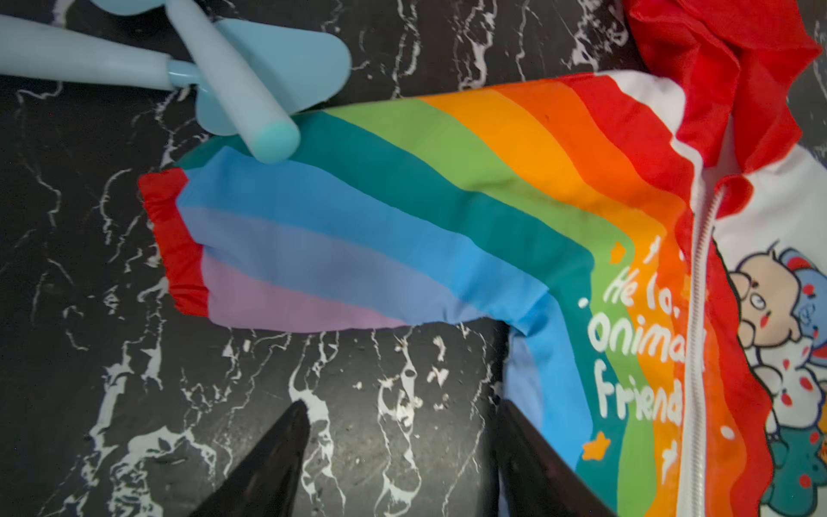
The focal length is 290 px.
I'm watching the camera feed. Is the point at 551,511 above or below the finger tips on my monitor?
below
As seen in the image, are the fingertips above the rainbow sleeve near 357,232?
no
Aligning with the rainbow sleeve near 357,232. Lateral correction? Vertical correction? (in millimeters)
left by 28 mm; up by 22 mm
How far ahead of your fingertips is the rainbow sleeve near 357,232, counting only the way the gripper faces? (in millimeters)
approx. 93 mm
